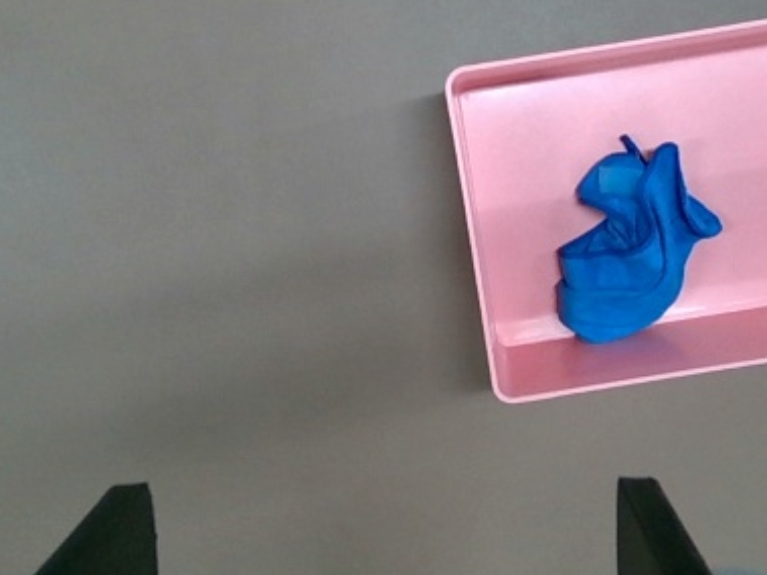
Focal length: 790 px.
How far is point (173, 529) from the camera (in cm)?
67.6
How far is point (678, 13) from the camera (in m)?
0.618
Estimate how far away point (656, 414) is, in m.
0.660
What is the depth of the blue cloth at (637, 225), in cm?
62.6
